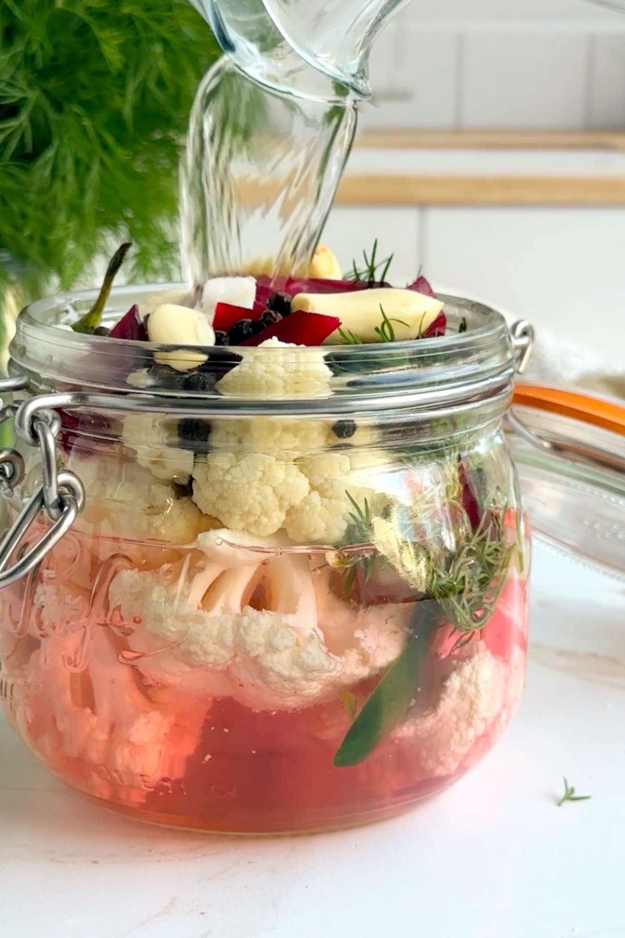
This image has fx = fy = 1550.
What does the garlic clove located at (370, 312) measure across? Round it. Answer: My estimate is 1 cm.
distance from camera to the sliced beet piece located at (298, 329)? Round it. Answer: Around 32 cm.
What would the jar rim located at (348, 366) measure tip to tip? Round it. Answer: 10 cm, roughly.
Work out how long the garlic clove located at (370, 312) is. Round it. Answer: About 3 cm.
From the camera, how far is the garlic clove located at (370, 312)? Round it. Answer: The depth is 33 cm.
